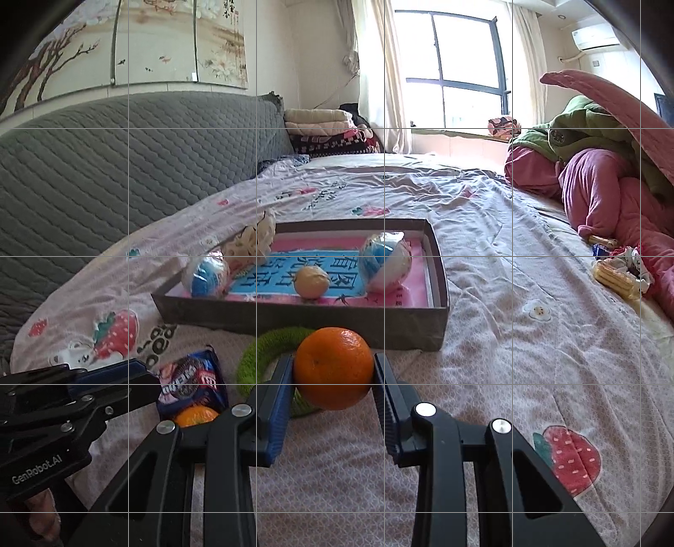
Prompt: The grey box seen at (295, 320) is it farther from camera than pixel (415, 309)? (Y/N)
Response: Y

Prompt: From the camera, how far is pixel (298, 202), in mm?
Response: 592 mm or so.

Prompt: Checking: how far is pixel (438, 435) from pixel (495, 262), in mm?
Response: I get 281 mm.

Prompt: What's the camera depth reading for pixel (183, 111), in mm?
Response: It's roughly 773 mm from the lens.

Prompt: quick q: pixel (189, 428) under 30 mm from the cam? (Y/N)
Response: N

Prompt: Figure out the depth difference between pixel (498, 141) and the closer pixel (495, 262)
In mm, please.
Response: Roughly 1784 mm.

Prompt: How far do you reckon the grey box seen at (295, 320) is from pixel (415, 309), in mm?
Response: My estimate is 90 mm.

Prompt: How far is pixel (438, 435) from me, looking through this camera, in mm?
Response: I'd say 65 mm.

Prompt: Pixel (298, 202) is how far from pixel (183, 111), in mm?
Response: I get 839 mm.

